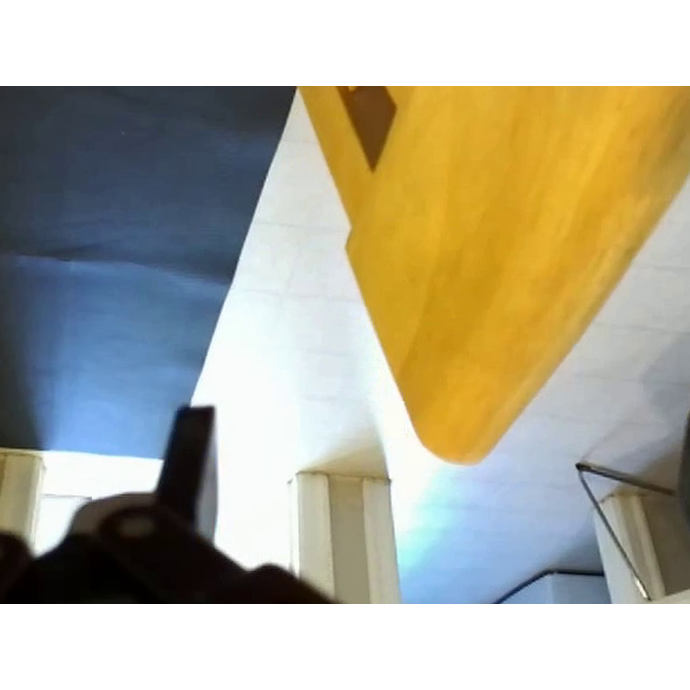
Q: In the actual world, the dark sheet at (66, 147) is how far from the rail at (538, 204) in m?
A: Around 1.44m.
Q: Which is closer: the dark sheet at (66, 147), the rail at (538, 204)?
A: The rail.
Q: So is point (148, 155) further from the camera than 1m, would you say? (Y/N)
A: Y.
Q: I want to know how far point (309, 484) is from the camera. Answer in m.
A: Around 2.80m.
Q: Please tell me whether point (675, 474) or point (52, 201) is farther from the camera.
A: Point (675, 474).
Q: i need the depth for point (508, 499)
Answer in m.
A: Around 2.96m.
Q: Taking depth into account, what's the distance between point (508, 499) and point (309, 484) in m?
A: Around 0.69m.
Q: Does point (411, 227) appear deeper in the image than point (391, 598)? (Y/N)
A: N.
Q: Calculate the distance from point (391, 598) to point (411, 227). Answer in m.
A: Around 2.62m.
